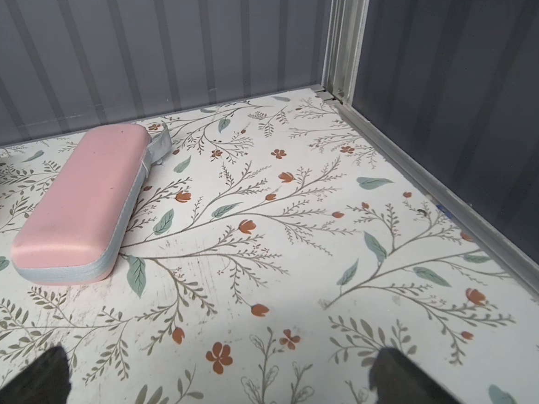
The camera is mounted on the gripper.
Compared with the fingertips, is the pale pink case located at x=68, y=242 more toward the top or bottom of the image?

Top.

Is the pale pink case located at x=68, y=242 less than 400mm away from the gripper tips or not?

Yes.

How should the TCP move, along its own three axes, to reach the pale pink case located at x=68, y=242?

Left 115mm, down 45mm, forward 121mm.

